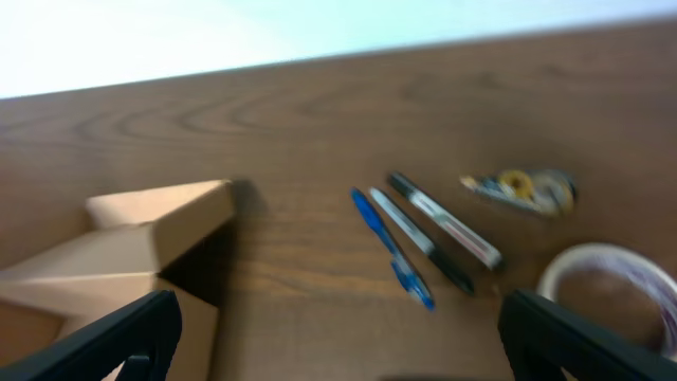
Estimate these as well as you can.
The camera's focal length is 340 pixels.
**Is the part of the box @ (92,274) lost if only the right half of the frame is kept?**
Yes.

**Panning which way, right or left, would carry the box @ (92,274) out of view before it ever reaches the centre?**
Right.

